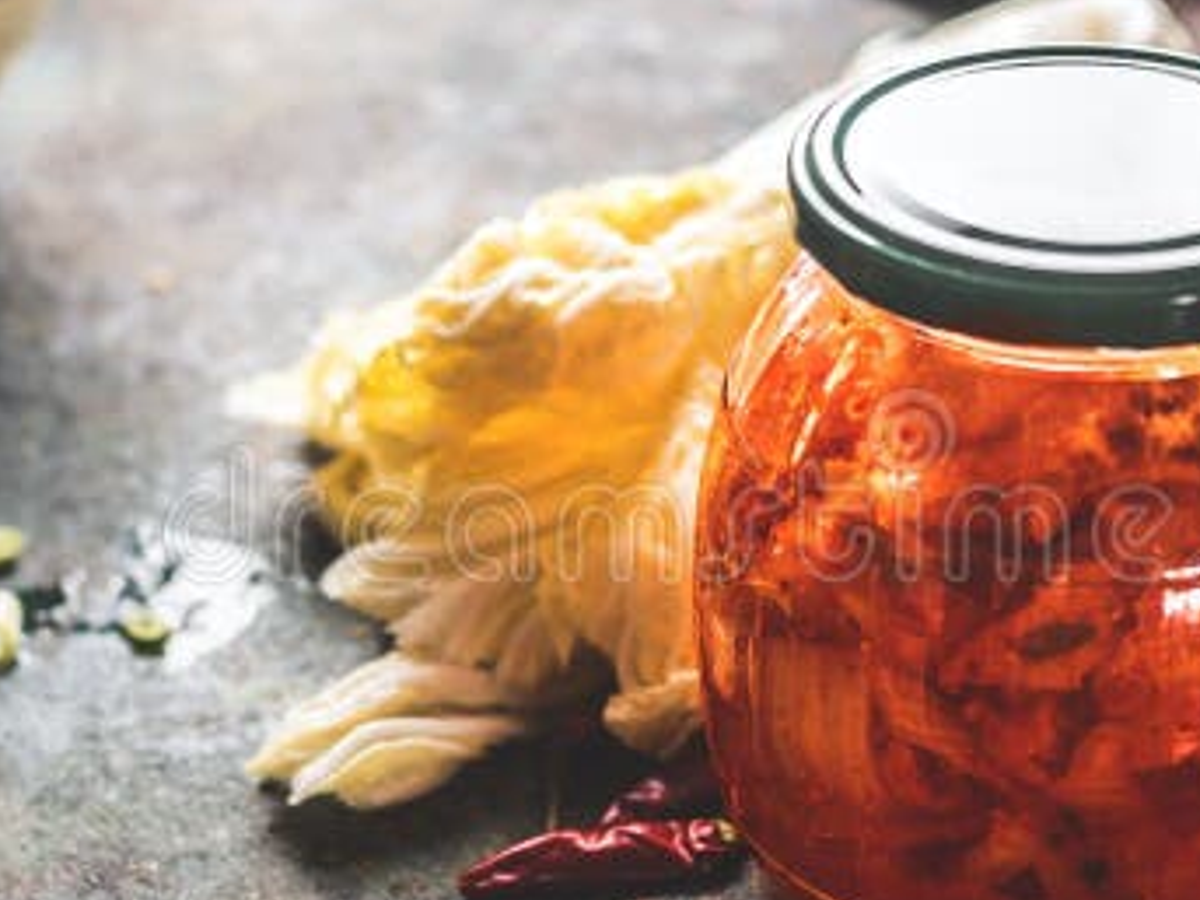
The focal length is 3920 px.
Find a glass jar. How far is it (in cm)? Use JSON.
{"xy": [1075, 537], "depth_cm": 45.5}
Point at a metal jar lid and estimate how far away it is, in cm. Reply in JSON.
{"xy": [1086, 194], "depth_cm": 45.0}
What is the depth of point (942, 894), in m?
0.474
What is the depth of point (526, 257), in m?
0.548
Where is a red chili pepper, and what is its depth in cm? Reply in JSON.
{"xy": [603, 859], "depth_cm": 52.3}
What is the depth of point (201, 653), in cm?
57.5
